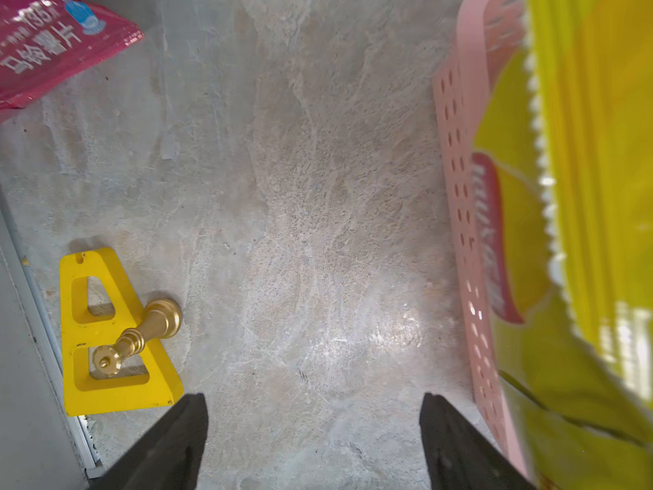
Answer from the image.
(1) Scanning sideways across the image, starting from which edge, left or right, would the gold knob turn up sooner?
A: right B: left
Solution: B
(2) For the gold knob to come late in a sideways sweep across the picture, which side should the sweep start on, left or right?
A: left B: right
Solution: B
